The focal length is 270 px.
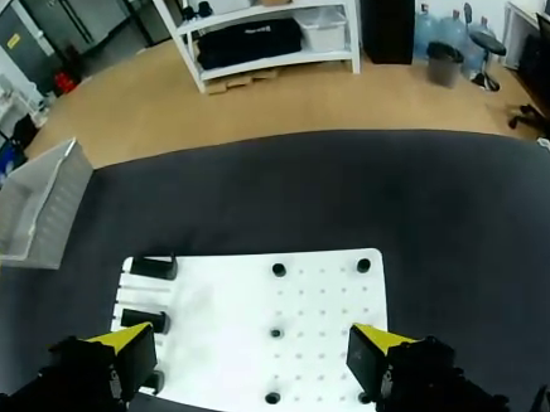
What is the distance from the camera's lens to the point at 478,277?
208mm

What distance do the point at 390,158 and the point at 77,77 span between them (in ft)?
15.065

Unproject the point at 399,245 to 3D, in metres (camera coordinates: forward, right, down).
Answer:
(0.247, 0.125, 0.037)

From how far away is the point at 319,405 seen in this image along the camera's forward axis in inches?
7.05

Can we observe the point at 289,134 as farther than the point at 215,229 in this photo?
Yes

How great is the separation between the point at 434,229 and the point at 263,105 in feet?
5.017

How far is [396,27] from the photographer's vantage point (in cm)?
137.8

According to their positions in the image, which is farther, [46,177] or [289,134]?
[46,177]

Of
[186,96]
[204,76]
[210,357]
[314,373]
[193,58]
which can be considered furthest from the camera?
[186,96]

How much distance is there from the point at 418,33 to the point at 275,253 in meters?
2.086

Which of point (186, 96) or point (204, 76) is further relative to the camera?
point (186, 96)

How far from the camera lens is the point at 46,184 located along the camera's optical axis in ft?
1.473

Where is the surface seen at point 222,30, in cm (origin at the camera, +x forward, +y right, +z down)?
(162.1, -35.8, -129.5)

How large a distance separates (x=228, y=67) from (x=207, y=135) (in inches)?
22.92

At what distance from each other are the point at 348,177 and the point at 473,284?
0.185 meters

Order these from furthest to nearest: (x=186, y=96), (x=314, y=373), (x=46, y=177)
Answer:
(x=186, y=96) → (x=46, y=177) → (x=314, y=373)

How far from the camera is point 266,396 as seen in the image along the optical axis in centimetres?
18.5

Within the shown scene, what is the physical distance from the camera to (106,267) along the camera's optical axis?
306 mm

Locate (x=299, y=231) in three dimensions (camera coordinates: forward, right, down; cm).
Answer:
(27.8, 2.6, 2.6)

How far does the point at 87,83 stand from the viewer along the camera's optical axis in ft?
9.787

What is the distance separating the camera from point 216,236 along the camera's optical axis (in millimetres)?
296

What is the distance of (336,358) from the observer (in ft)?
0.653

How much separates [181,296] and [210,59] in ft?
6.043
